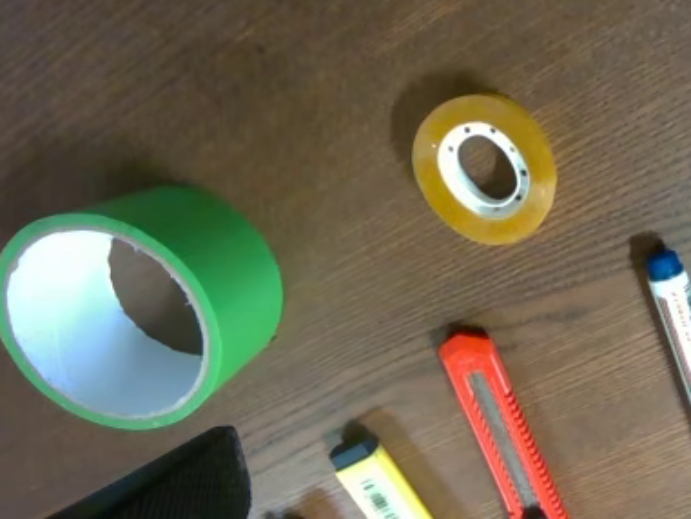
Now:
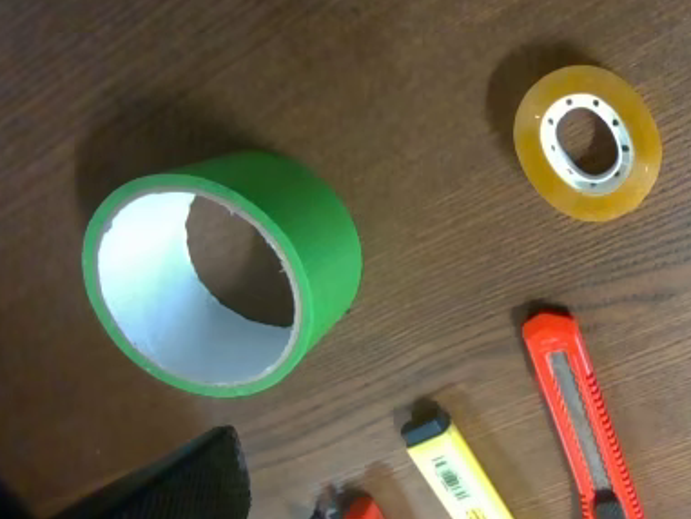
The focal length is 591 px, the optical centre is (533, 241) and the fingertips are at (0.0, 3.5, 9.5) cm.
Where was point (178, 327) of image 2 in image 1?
[96, 361]
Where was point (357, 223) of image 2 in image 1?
[276, 252]
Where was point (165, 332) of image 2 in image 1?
[82, 367]
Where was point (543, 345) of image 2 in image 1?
[460, 366]
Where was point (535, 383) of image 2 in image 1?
[457, 404]
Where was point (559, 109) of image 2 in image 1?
[457, 137]
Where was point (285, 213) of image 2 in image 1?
[191, 248]
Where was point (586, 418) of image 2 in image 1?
[508, 436]
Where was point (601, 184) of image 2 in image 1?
[503, 208]
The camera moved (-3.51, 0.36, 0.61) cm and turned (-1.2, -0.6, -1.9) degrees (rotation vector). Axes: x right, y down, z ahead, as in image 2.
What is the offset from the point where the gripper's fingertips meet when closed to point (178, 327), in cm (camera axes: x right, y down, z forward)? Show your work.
Same point in image 1: (96, 361)
Lens distortion: small
Without the rotation = (96, 361) rotated by (1.2, 0.6, 1.9) degrees = (104, 333)
Disparity in x = 104 - 178 = -74 px
Pixels from centre = 104 - 533 = -429 px
Depth = (focal length * move right - pixels from centre * move ahead) / disparity = (591 * (-3.51) - (-429) * 0.61) / (-74) = (-2074.41 - (-261.69)) / (-74) = -1812.72 / (-74) = 24.5 cm
Right of the camera ≈ -14.9 cm
Down from the camera ≈ 3.6 cm
From the fingertips = (right, down, depth) - fingertips = (-14.9, 3.6, 24.5) - (0.0, 3.5, 9.5) = (-14.9, 0.1, 15.0) cm
Between the fingers? no
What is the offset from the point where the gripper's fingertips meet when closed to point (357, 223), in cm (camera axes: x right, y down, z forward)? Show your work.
Same point in image 1: (276, 252)
Lens distortion: small
Without the rotation = (276, 252) rotated by (1.2, 0.6, 1.9) degrees = (283, 231)
Disparity in x = 283 - 357 = -74 px
Pixels from centre = 283 - 533 = -250 px
Depth = (focal length * move right - pixels from centre * move ahead) / disparity = (591 * (-3.51) - (-250) * 0.61) / (-74) = (-2074.41 - (-152.5)) / (-74) = -1921.91 / (-74) = 26.0 cm
Right of the camera = (x - centre x) * depth / focal length = (357 - 533) * 26.0 / 591 = -7.7 cm
Down from the camera = (y - centre y) * depth / focal length = (223 - 241) * 26.0 / 591 = -0.8 cm
From the fingertips = (right, down, depth) - fingertips = (-7.7, -0.8, 26.0) - (0.0, 3.5, 9.5) = (-7.7, -4.3, 16.5) cm
Between the fingers? no
